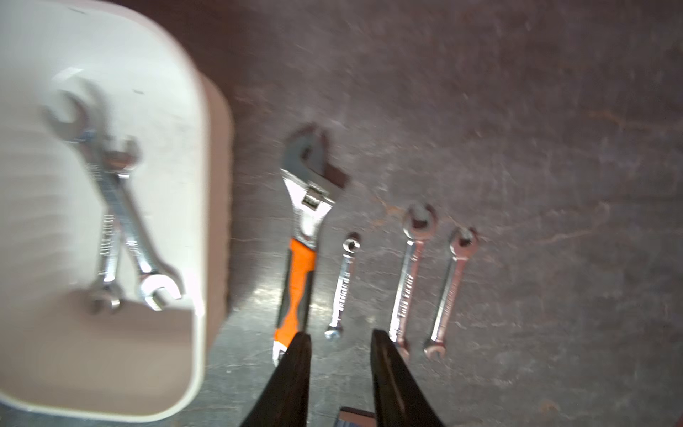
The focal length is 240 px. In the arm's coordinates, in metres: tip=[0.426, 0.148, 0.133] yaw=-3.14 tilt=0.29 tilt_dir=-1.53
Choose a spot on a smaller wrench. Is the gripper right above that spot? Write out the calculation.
Smaller wrench: at (352, 243)
Going straight down, the gripper lands at: (340, 248)
Error right in the picture ≈ 0.010 m
Error up in the picture ≈ 0.004 m
Picture right, in the arm's axes = (cos(yaw), sin(yaw)) = (cos(-3.14), sin(-3.14)) = (-1.000, -0.002)
Picture up, in the arm's axes = (-sin(yaw), cos(yaw)) = (0.002, -1.000)
Move = error right · picture right + error up · picture up = 0.010 · (-1.000, -0.002) + 0.004 · (0.002, -1.000) = (-0.010, -0.004) m
Target = tip + move = (0.426, 0.148) + (-0.010, -0.004) = (0.416, 0.144) m
Distance to move = √((-0.010)² + (-0.004)²) = 0.011 m
Lined up (within 0.02 m)? 0.011 < 0.02, so yes
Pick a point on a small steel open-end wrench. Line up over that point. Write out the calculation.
Small steel open-end wrench: at (466, 242)
Going straight down, the gripper lands at: (340, 248)
Error right in the picture ≈ 0.110 m
Error up in the picture ≈ 0.006 m
Picture right, in the arm's axes = (cos(yaw), sin(yaw)) = (cos(-3.14), sin(-3.14)) = (-1.000, -0.002)
Picture up, in the arm's axes = (-sin(yaw), cos(yaw)) = (0.002, -1.000)
Move = error right · picture right + error up · picture up = 0.110 · (-1.000, -0.002) + 0.006 · (0.002, -1.000) = (-0.110, -0.006) m
Target = tip + move = (0.426, 0.148) + (-0.110, -0.006) = (0.316, 0.142) m
Distance to move = √((-0.110)² + (-0.006)²) = 0.110 m
Already lined up (within 0.02 m)? 0.110 ≥ 0.02, so no
